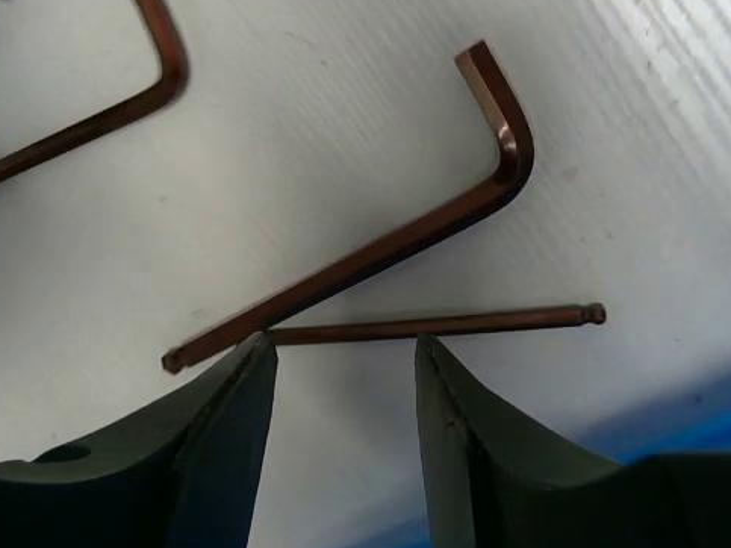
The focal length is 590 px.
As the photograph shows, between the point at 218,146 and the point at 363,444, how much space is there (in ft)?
0.44

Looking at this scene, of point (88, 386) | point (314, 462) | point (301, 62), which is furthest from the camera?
point (88, 386)

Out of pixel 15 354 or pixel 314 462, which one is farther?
pixel 15 354

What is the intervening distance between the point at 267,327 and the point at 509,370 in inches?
3.73

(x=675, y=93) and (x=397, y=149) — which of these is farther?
(x=397, y=149)

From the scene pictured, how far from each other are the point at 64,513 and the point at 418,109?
0.16 m

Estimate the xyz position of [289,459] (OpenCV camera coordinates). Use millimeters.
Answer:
(-34, 83, 264)

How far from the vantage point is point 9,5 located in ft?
0.70

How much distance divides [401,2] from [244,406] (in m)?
0.13

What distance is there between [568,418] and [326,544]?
0.14 metres

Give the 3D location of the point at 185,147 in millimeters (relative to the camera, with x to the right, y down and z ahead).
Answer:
(-66, -46, 217)

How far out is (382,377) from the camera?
232 millimetres

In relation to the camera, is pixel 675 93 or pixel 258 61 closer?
pixel 675 93

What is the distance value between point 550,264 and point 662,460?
0.17 m

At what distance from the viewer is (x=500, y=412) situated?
9.4 cm

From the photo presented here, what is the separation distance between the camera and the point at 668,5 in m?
0.16

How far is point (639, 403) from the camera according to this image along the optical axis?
204 millimetres

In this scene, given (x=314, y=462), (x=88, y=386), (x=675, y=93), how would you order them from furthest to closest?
1. (x=88, y=386)
2. (x=314, y=462)
3. (x=675, y=93)

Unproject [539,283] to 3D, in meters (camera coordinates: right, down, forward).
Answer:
(0.058, 0.003, 0.198)

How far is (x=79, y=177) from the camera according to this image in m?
0.24

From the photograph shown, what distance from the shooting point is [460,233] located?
0.20 metres

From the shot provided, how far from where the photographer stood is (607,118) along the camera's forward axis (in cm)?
17.2

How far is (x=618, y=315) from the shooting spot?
7.64 inches
